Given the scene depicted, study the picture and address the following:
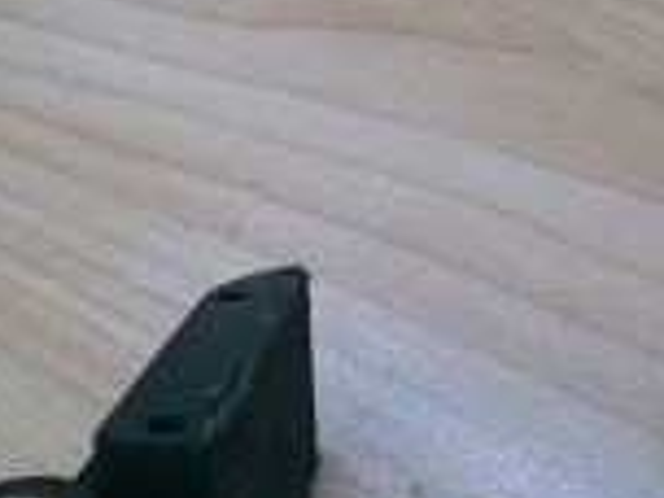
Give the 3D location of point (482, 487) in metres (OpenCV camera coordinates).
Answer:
(0.017, 0.027, 0.103)

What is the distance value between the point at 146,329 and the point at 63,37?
0.060 meters

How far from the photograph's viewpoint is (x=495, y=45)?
15.1 centimetres

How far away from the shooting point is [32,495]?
0.069 m

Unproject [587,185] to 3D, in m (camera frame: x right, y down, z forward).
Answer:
(0.036, -0.009, 0.131)

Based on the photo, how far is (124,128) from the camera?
0.145 metres

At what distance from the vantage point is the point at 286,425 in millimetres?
86

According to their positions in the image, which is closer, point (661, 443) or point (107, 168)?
point (661, 443)

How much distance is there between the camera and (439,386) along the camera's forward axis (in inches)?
4.43

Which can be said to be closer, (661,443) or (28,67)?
(661,443)

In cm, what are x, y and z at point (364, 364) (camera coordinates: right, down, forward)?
(0.4, 1.4, 11.5)

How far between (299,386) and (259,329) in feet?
0.033

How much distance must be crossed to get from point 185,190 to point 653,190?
0.065m

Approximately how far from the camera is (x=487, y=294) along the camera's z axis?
0.120 metres

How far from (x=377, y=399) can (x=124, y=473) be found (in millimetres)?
48

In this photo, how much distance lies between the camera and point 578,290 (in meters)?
0.119

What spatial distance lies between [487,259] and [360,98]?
0.117 feet

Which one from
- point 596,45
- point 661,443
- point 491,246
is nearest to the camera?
point 661,443

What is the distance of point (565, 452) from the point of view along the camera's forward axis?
10.5cm

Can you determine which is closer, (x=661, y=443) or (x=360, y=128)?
(x=661, y=443)

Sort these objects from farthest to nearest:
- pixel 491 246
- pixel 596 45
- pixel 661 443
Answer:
pixel 596 45
pixel 491 246
pixel 661 443

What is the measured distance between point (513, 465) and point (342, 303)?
0.031 m

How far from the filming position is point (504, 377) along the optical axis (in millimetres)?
112
